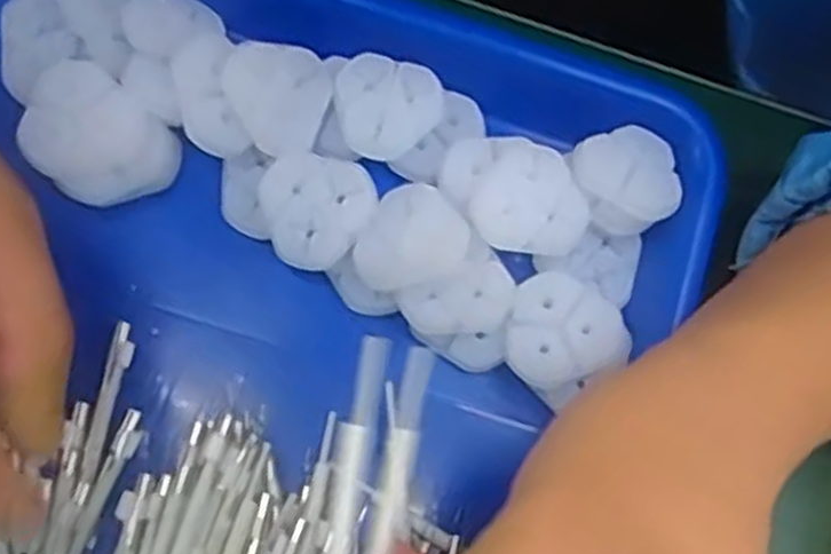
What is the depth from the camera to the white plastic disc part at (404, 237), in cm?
29.4
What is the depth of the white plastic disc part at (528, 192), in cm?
29.9
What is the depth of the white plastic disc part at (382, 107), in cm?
31.0
